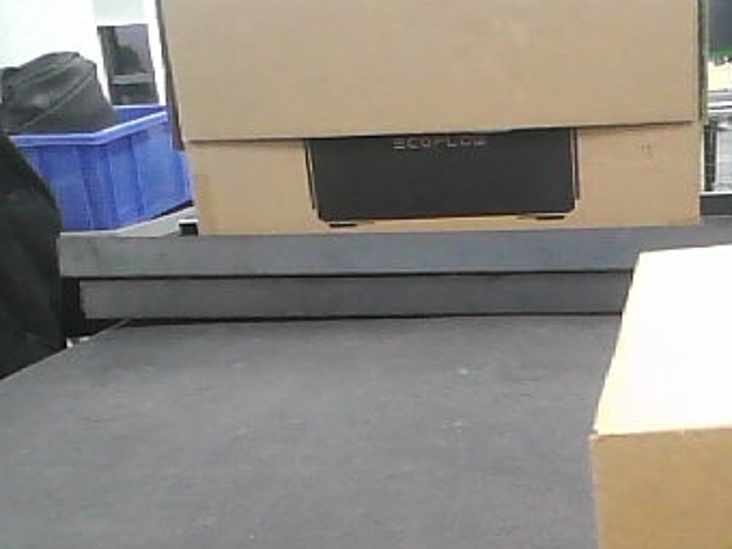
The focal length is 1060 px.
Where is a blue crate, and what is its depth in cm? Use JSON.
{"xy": [91, 166], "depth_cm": 164.3}
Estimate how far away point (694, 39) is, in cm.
89.9
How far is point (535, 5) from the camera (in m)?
0.903
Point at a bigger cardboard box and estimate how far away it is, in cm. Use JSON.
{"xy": [431, 95], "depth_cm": 93.8}
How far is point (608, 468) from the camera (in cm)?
21.8
